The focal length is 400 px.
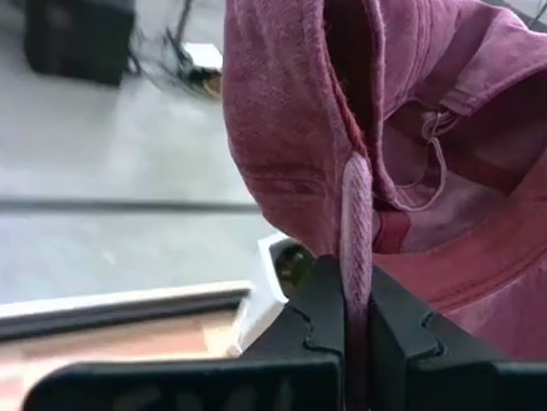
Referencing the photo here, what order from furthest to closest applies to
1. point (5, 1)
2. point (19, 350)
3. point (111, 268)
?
point (5, 1), point (111, 268), point (19, 350)

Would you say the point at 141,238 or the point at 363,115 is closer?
the point at 363,115

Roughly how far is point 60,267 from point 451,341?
172.1 cm

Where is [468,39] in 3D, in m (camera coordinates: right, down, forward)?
(0.085, -0.072, 0.167)

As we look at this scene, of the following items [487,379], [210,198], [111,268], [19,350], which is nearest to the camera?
[487,379]

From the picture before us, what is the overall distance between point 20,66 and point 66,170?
3.161 feet

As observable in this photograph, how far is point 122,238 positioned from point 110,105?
116.4 centimetres

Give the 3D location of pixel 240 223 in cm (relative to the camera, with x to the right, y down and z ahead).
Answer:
(-17.1, 9.8, 222.7)

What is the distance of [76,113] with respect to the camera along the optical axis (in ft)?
7.832

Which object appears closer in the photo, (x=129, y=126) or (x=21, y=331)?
(x=21, y=331)

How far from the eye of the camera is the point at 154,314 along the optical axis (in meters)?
0.488

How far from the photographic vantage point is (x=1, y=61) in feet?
8.095

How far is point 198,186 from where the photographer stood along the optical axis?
7.635 ft

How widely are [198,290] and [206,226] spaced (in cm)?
159.1

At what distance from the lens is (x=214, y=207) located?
224.8 cm

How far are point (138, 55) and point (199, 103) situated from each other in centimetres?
60.1

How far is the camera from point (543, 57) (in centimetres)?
15.1

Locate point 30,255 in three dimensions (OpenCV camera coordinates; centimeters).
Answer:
(-87.8, 18.4, 155.5)

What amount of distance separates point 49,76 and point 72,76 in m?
0.125

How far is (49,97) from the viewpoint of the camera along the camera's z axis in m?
2.387

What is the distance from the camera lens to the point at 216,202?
228.3 cm

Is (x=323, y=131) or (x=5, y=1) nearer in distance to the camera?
(x=323, y=131)

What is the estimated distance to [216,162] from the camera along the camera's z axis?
2.616 m
